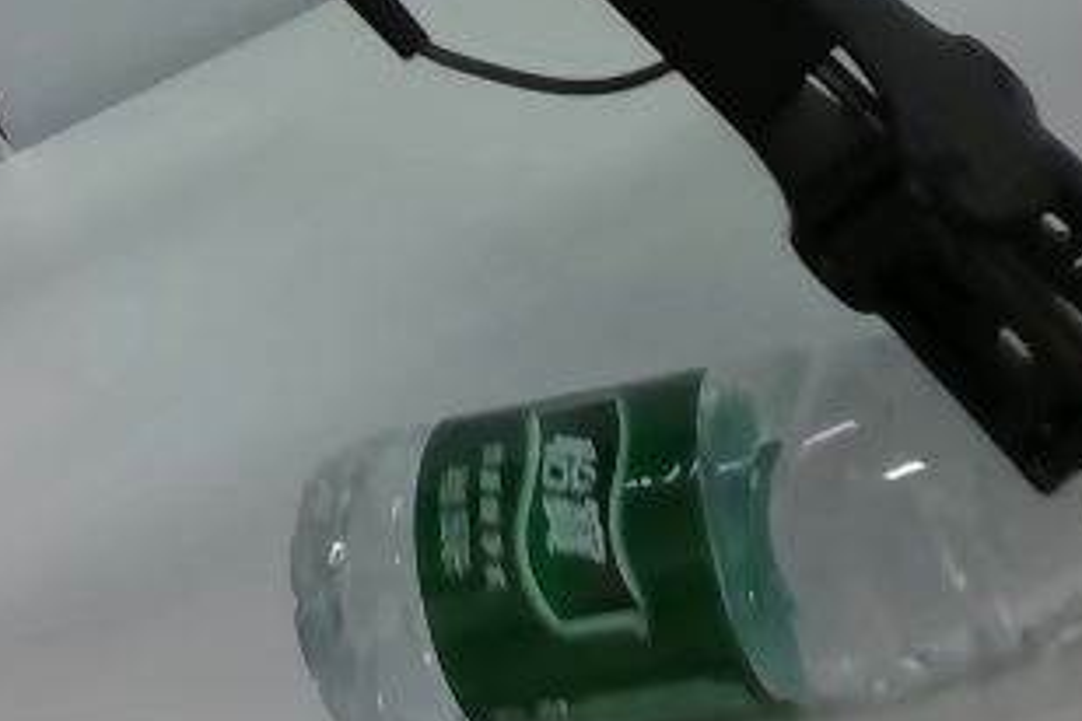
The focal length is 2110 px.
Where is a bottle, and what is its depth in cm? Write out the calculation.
Pixel: (786, 533)
Opposite edges: (687, 374), (752, 711)
Apparent span = √((752 - 687)² + (711 - 374)²) = 343 px
True span ≈ 6.0 cm
Distance = focal length × true span / apparent span = 2110 × 6.0 / 343 = 36.9 cm
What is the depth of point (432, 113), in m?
0.751
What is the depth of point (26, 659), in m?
0.502
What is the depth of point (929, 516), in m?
0.365
